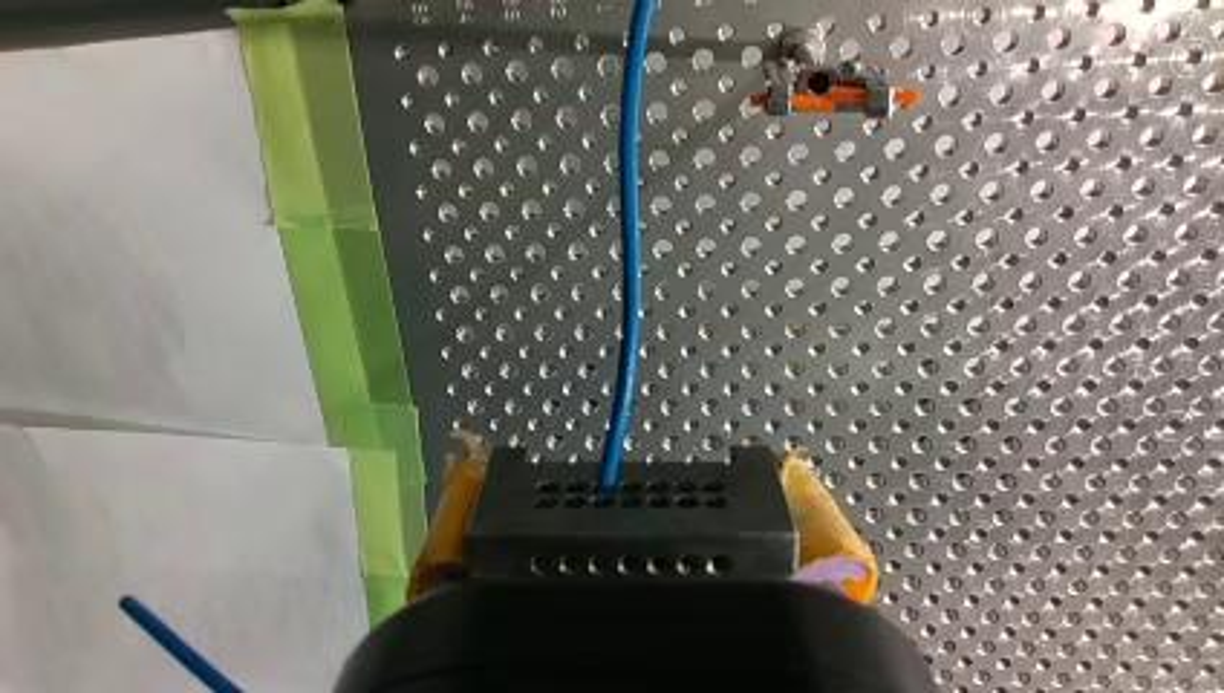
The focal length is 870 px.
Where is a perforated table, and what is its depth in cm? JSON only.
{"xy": [896, 333], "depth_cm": 39.9}
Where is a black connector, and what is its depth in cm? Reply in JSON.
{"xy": [650, 544], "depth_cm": 11.3}
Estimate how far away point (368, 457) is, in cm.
46.4
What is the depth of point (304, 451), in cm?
46.9
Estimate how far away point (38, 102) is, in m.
0.411
